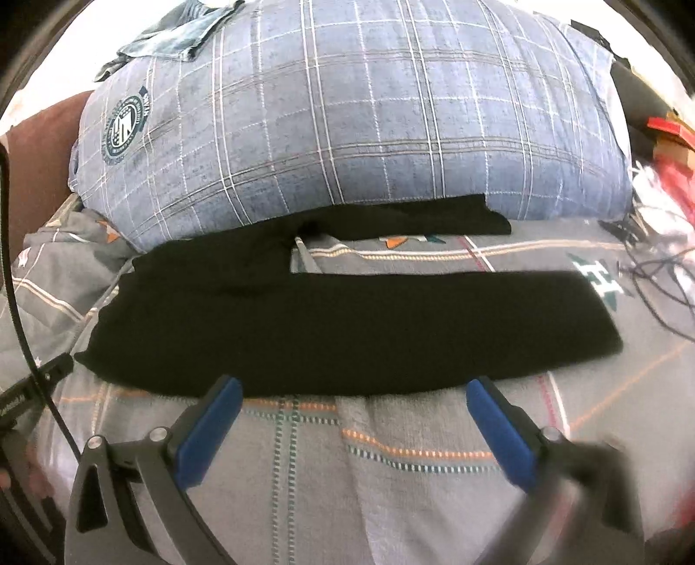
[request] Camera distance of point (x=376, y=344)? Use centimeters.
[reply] The z-distance from the camera to point (x=376, y=344) is 19.2 centimeters.
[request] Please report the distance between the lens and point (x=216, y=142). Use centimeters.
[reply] Looking through the camera, point (x=216, y=142) is about 32.3 centimeters away.
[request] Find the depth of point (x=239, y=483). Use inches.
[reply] Seen from the camera, point (x=239, y=483) lies at a depth of 5.2 inches.
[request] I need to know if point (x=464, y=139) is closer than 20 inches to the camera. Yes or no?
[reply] Yes
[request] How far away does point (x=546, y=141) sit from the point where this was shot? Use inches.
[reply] The camera sees point (x=546, y=141) at a depth of 11.7 inches.
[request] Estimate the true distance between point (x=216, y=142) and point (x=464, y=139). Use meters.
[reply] In the real scene, point (x=216, y=142) and point (x=464, y=139) are separated by 0.375 meters, point to point.
